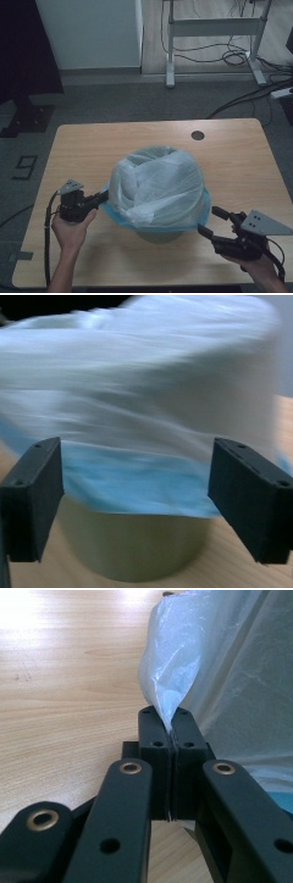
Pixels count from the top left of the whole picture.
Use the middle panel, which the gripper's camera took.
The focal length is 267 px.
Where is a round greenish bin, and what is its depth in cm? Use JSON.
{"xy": [136, 545], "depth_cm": 20.7}
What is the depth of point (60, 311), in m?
1.32
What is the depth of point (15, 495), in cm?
7.3
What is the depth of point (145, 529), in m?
0.20
